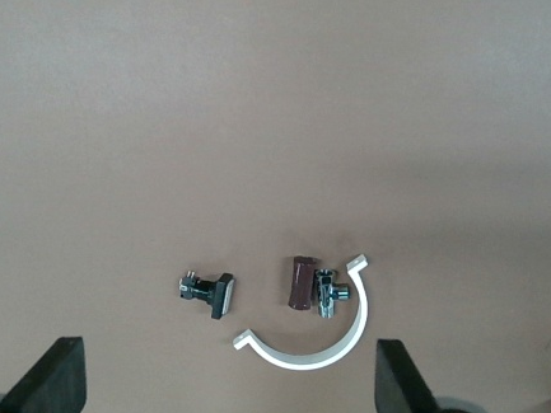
Give me the range from the camera to the white C-shaped clip at (331, 357). 63.2 cm
So how far is pixel (42, 187) from the white C-shaped clip at (331, 357)? 42.2 cm
Give the depth of pixel (42, 187) relative to the camera. 61.0 cm
Find the distance between pixel (57, 229) and the camera. 62.1 cm
